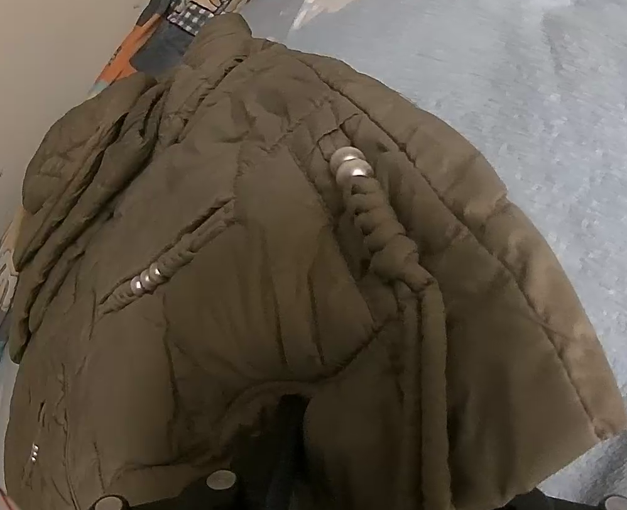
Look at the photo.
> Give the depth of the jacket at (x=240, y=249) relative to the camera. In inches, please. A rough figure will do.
It's 6 inches away.
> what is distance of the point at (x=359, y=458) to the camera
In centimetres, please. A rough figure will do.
Close to 9 centimetres.
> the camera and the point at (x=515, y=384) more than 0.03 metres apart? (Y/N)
Y
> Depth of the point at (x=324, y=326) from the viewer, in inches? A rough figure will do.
Roughly 4 inches from the viewpoint.
